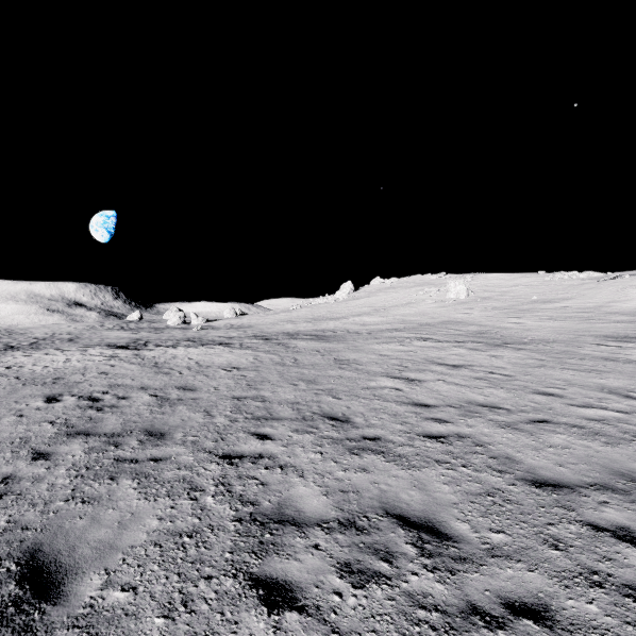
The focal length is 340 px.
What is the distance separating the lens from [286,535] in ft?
13.5

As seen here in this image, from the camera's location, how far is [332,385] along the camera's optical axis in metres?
11.6

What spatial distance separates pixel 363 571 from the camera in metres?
3.54

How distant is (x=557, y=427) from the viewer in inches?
297

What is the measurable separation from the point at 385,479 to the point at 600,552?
266cm

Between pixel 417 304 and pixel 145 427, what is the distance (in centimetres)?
3891

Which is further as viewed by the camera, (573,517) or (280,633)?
(573,517)

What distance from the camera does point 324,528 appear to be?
426 cm

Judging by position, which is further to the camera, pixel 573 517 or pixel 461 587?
pixel 573 517

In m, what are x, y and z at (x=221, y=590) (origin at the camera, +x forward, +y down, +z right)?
(3.31, 2.65, -0.93)

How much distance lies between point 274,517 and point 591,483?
191 inches

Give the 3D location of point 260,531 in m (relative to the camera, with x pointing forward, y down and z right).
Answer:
(4.21, 2.64, -0.71)

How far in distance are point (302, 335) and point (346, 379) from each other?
52.2 ft

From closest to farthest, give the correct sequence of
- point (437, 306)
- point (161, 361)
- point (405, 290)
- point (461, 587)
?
point (461, 587) < point (161, 361) < point (437, 306) < point (405, 290)

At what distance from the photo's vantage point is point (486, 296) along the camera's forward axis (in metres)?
41.0

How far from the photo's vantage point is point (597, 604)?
3102 millimetres

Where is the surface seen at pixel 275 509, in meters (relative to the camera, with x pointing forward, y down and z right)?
(4.66, 2.63, -0.57)

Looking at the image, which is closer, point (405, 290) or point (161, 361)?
point (161, 361)

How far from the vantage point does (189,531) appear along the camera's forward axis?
4223mm

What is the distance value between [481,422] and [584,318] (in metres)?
23.8

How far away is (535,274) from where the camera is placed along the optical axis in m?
49.2

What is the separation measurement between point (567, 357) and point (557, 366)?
201 centimetres

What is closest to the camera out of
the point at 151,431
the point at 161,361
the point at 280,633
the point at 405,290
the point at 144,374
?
the point at 280,633
